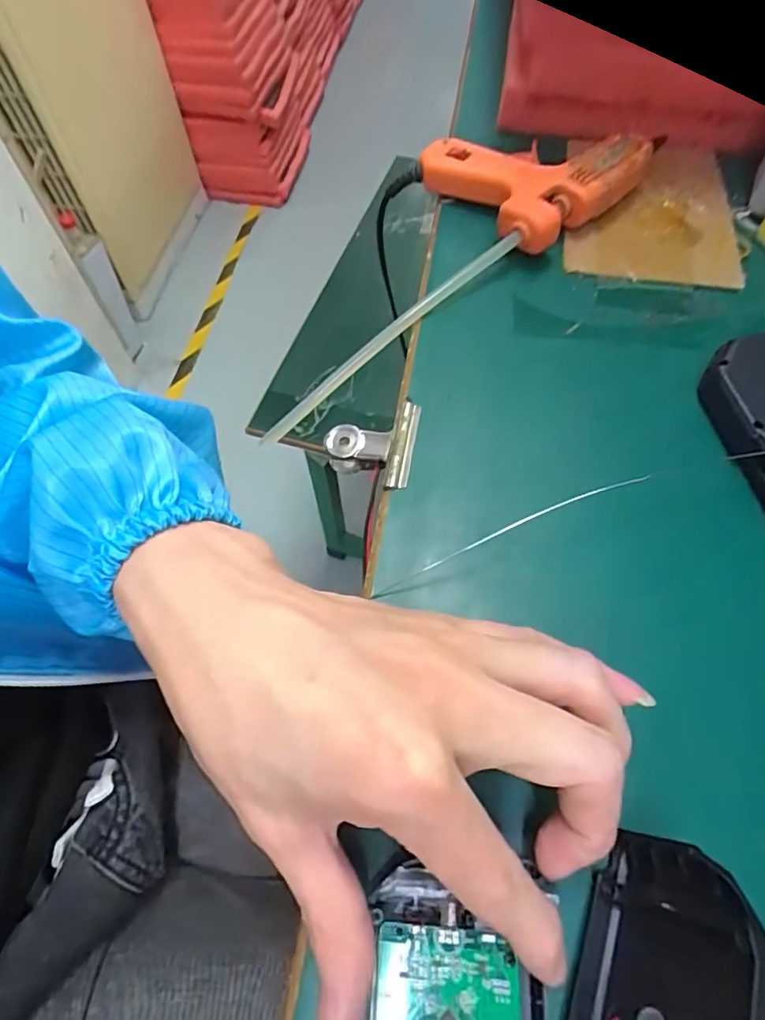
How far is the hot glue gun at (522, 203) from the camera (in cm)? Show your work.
Opposite edges: (418, 158), (653, 153)
Real span ≈ 15.2 cm
Span in pixels = √((653 − 418)² + (158 − 153)²) = 235 px
Focal length ≈ 560 px
Distance = focal length × real span ÷ span in pixels = 560 × 15.2 ÷ 235 = 36.2 cm
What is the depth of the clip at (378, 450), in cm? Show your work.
Opposite edges: (323, 445), (414, 445)
Real span ≈ 4.7 cm
Span in pixels = 414 − 323 = 91 px
Distance = focal length × real span ÷ span in pixels = 560 × 4.7 ÷ 91 = 28.9 cm
